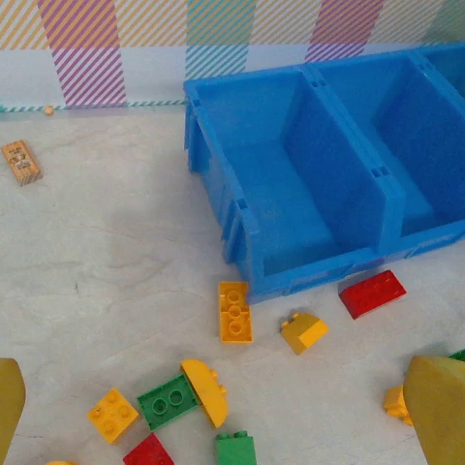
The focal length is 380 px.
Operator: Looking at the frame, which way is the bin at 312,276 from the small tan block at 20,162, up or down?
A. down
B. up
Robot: A
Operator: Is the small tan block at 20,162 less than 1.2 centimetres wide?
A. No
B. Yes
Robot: A
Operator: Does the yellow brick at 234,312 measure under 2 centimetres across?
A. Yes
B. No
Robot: B
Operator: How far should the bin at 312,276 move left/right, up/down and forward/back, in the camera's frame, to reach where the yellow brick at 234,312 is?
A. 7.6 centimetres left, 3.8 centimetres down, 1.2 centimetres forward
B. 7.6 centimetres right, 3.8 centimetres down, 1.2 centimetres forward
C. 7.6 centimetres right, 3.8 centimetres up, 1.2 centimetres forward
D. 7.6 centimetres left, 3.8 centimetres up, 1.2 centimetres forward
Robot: A
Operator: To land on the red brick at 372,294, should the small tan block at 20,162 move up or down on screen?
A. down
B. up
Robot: A
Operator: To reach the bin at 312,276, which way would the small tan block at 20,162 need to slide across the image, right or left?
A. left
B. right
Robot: B
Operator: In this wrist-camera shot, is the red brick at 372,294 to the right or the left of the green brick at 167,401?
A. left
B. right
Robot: B
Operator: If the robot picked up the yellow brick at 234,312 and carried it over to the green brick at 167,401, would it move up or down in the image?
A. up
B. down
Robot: B
